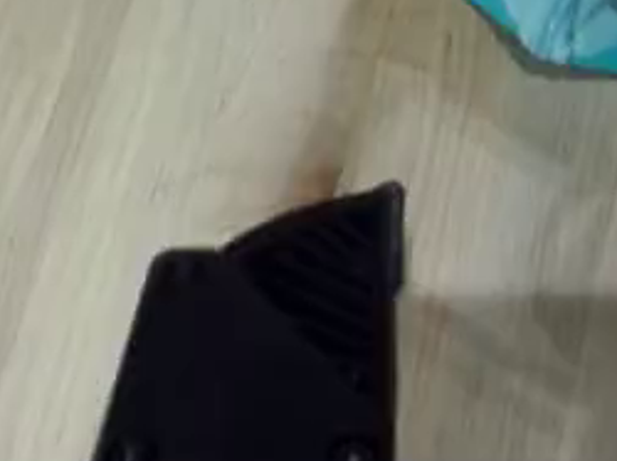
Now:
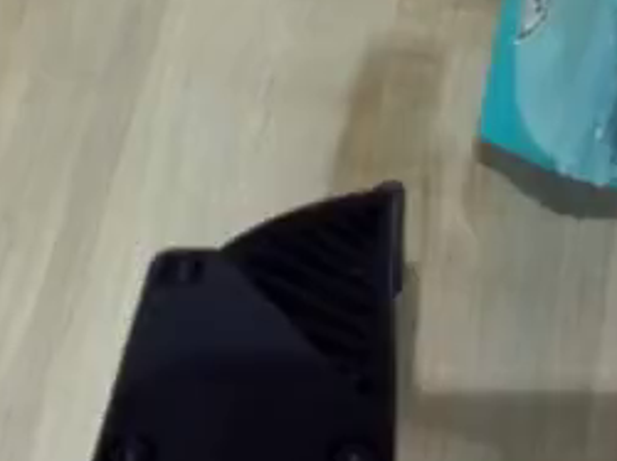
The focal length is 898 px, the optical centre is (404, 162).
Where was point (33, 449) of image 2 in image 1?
[36, 275]
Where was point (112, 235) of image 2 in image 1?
[124, 68]
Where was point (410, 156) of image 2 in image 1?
[435, 8]
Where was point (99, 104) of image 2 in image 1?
out of view
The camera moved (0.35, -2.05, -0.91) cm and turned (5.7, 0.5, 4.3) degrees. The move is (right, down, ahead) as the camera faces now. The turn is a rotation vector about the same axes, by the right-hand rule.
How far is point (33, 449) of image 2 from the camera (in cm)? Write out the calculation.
Match in image 1: (36, 275)
Lens distortion: small
With the camera's turn undone = (36, 275) rotated by (-5.7, -0.5, -4.3) degrees = (33, 396)
Shift in y = 396 - 449 = -53 px
Pixels from centre = 396 - 162 = 234 px
Depth = (focal length * move down - pixels from centre * move ahead) / shift = (898 * (-2.05) - 234 * (-0.91)) / (-53) = (-1840.9 - (-212.94)) / (-53) = -1627.96 / (-53) = 30.7 cm
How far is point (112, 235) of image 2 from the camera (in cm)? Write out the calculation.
Match in image 1: (124, 68)
Lens distortion: small
With the camera's turn undone = (124, 68) rotated by (-5.7, -0.5, -4.3) degrees = (114, 179)
Shift in y = 179 - 235 = -56 px
Pixels from centre = 179 - 162 = 17 px
Depth = (focal length * move down - pixels from centre * move ahead) / shift = (898 * (-2.05) - 17 * (-0.91)) / (-56) = (-1840.9 - (-15.47)) / (-56) = -1825.43 / (-56) = 32.6 cm
